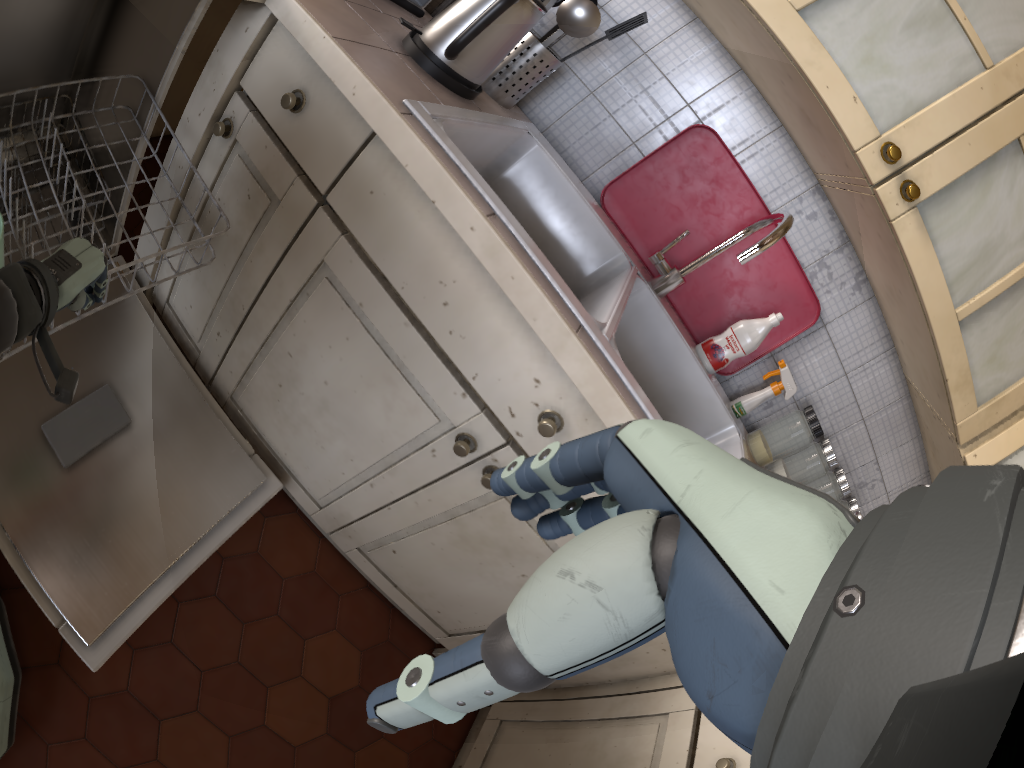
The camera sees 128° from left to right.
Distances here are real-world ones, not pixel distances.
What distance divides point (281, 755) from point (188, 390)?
844 mm

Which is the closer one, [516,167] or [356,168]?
[356,168]

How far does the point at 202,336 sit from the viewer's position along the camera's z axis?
0.866 meters

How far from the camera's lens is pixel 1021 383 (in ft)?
1.681

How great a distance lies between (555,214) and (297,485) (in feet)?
2.762

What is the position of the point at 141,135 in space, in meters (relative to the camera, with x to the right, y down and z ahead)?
(-0.729, -0.489, 0.598)

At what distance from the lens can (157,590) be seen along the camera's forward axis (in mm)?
600

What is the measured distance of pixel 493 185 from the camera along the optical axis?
3.184ft

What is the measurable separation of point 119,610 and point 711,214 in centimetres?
144.0

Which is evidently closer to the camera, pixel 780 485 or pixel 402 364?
pixel 780 485

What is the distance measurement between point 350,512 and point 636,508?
3.089 feet

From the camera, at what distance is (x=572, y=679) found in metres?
0.957

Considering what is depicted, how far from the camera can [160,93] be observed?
21.61 inches

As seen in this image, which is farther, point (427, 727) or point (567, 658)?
point (427, 727)

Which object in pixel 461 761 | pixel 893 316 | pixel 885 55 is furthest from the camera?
pixel 461 761

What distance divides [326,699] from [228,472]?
0.587m

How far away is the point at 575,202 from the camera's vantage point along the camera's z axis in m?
0.929

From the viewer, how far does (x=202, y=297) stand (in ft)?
2.628

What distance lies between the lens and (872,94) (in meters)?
0.465

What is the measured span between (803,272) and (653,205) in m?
0.396

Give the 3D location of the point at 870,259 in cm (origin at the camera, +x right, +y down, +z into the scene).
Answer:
(78.3, -27.2, 76.1)

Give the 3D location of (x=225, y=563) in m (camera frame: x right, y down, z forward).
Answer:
(-0.655, 0.410, 0.851)

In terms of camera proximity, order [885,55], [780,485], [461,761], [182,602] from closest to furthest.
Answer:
[780,485], [885,55], [182,602], [461,761]
